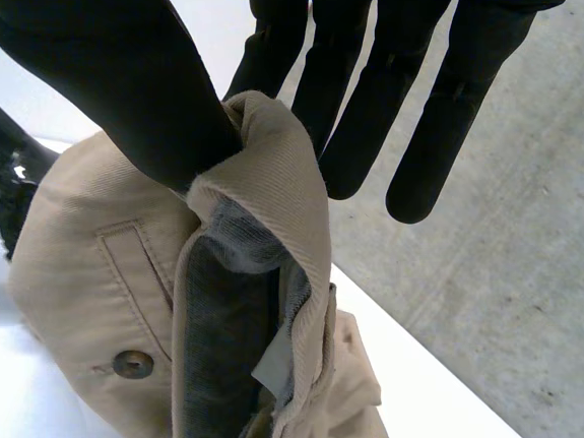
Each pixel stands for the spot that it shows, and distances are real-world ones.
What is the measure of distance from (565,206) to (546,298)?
13.3cm

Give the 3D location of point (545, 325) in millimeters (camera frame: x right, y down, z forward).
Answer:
(365, 153, 580)

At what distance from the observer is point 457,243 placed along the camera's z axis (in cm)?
66.6

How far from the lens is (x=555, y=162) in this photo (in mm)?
578

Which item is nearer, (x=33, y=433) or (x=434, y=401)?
(x=33, y=433)

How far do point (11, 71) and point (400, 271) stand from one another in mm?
811

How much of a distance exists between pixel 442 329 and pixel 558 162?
31.5cm

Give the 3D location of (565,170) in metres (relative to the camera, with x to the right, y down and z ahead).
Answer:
(0.389, -0.070, 0.569)

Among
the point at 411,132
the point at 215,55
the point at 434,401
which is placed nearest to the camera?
the point at 434,401

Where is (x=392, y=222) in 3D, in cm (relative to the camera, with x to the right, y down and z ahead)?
(18.6, 0.5, 74.5)

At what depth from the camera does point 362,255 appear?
30.88 inches

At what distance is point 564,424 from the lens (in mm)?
562

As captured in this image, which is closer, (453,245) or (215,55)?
(453,245)

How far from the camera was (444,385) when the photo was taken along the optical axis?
606 millimetres

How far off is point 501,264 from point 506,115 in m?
0.233

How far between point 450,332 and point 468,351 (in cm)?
3.8

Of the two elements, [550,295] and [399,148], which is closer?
[550,295]

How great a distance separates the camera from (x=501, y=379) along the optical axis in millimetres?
616

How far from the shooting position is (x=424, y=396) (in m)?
0.558

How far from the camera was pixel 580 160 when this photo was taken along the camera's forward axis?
0.558 meters

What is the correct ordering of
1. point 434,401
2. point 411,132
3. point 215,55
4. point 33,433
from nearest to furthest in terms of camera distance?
1. point 33,433
2. point 434,401
3. point 411,132
4. point 215,55

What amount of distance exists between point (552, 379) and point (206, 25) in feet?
3.052

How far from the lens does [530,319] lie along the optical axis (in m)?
0.592
